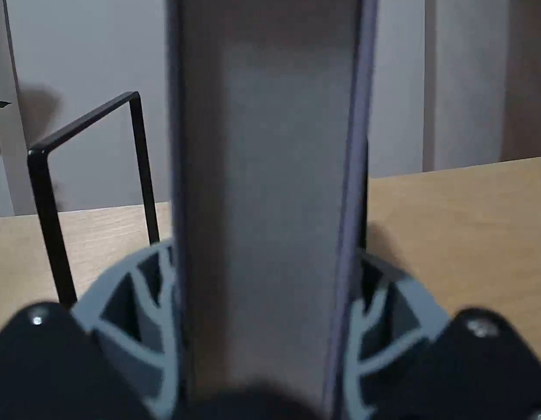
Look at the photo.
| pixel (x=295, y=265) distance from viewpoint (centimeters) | 9 |
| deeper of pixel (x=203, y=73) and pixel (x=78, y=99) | pixel (x=78, y=99) |
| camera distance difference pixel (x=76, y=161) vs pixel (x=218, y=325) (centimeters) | 128 |
